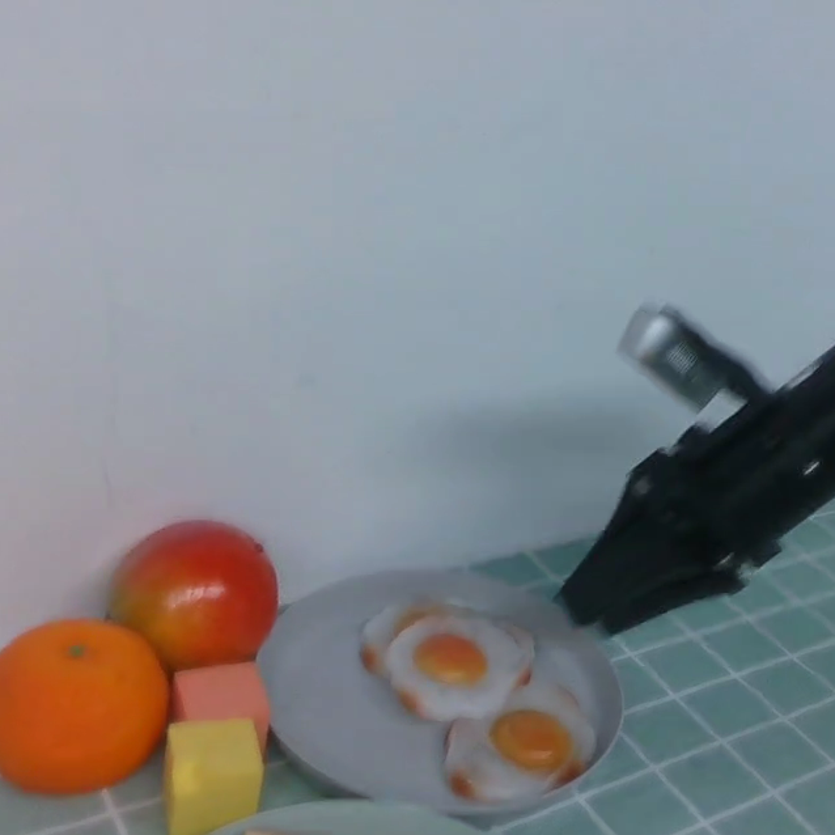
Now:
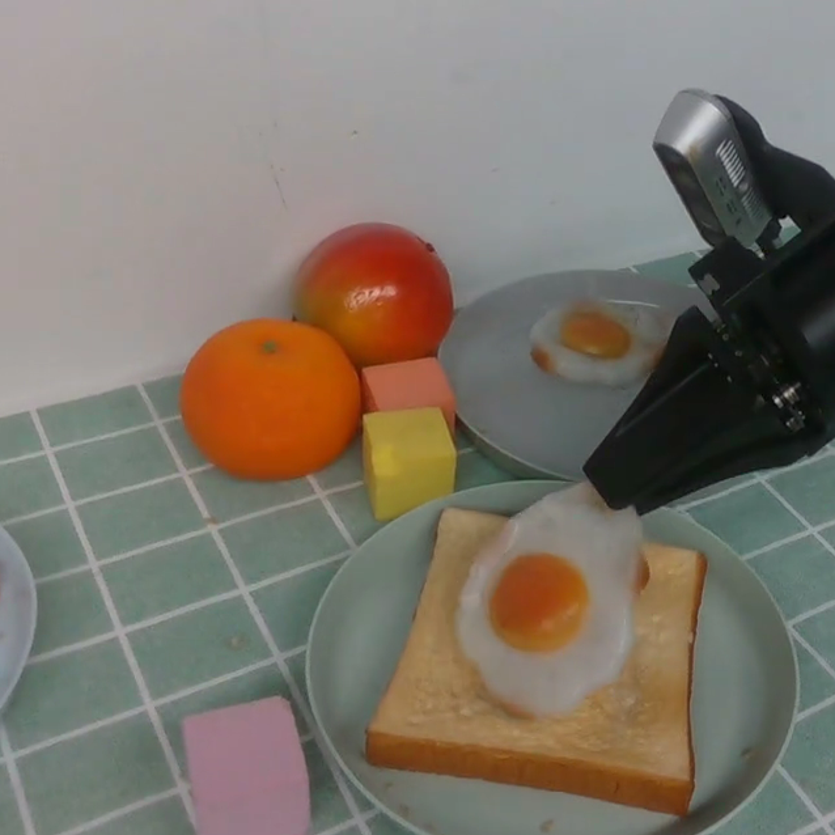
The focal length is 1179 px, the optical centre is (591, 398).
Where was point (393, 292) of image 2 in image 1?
[216, 592]
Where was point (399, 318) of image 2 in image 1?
[220, 619]
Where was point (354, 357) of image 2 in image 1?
[166, 662]
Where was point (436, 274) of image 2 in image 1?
[263, 574]
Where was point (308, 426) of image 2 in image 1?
[108, 737]
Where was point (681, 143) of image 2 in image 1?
moved
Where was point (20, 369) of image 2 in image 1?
out of view
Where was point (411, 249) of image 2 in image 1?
[240, 547]
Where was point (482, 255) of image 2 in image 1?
[314, 554]
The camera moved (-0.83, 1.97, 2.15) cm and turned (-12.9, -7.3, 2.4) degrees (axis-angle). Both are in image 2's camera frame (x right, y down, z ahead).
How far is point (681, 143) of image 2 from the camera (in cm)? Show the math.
In image 1: it moved, so can't triangulate
Depth: about 41.7 cm
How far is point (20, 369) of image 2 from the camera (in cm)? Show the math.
In image 1: out of view, so can't triangulate
Depth: about 54.6 cm
